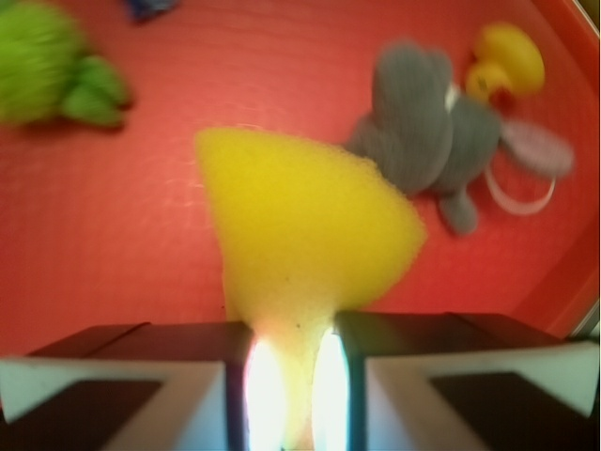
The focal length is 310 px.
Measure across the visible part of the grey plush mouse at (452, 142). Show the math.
Physical size ≈ 3.8 cm
Endpoints: (416, 193), (481, 104)
Size in the image = sqrt((481 - 416)^2 + (193 - 104)^2) = 110 px
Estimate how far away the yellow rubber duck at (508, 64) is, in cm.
12.3
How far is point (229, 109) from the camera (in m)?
0.12
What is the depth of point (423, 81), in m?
0.08
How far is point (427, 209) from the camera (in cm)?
13.7
